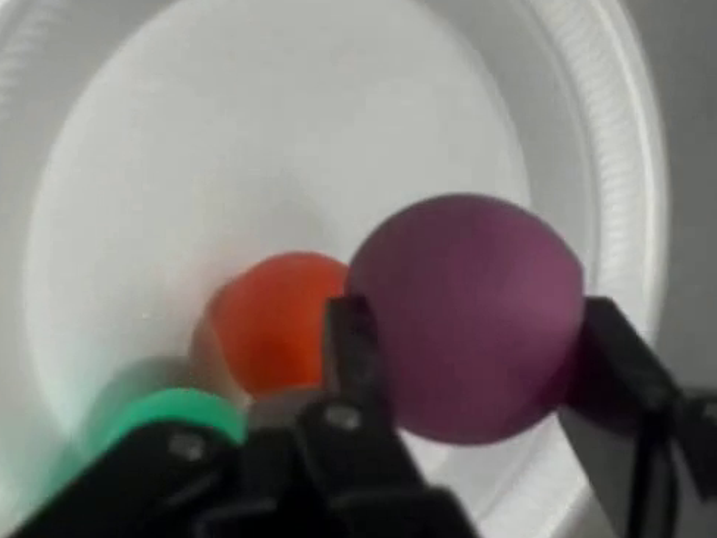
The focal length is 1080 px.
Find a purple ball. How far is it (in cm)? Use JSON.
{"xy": [466, 280], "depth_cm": 16.3}
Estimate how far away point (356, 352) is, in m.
0.146
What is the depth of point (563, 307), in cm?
16.4
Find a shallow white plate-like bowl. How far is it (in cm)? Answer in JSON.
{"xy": [290, 37], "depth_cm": 26.7}
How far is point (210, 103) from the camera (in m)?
0.260
